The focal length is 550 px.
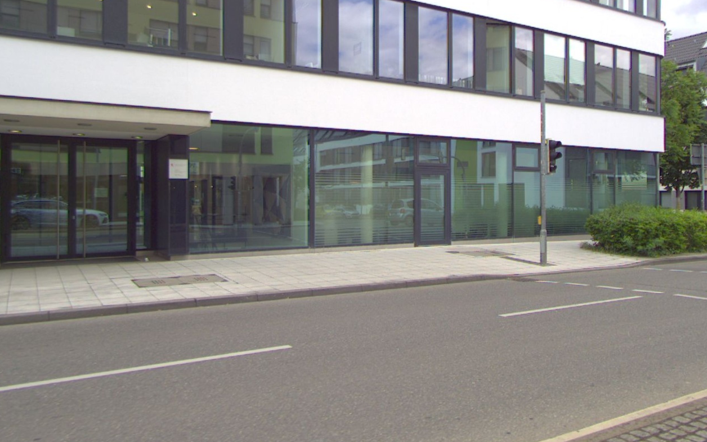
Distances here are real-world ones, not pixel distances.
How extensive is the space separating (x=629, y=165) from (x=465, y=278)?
4620cm

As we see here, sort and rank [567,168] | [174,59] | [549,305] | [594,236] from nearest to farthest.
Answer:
[549,305] → [174,59] → [594,236] → [567,168]

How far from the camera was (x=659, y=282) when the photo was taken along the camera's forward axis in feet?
35.2

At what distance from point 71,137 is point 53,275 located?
3.12m

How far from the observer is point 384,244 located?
52.4 feet

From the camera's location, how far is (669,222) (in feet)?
53.6

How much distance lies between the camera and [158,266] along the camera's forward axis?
12368 mm

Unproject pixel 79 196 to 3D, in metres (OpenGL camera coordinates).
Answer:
(-6.50, 0.57, -13.08)

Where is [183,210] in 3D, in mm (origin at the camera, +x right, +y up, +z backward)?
(-3962, 238, -12854)

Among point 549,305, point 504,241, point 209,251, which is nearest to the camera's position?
point 549,305

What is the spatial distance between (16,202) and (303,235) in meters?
6.75

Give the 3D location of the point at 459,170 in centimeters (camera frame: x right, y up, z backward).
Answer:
(1153, 529, -6032)

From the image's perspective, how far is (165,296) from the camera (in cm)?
917

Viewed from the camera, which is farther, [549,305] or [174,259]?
[174,259]

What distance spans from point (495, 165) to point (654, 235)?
1576 inches

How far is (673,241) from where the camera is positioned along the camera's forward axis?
16.3 meters

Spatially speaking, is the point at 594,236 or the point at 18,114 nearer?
the point at 18,114

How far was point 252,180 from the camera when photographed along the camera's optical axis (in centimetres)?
3735

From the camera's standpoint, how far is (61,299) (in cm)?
889

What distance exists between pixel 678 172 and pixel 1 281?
37755 mm

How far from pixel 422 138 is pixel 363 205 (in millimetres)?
59113

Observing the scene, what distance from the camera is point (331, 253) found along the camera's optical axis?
14771 mm

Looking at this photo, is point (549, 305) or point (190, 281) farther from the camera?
point (190, 281)
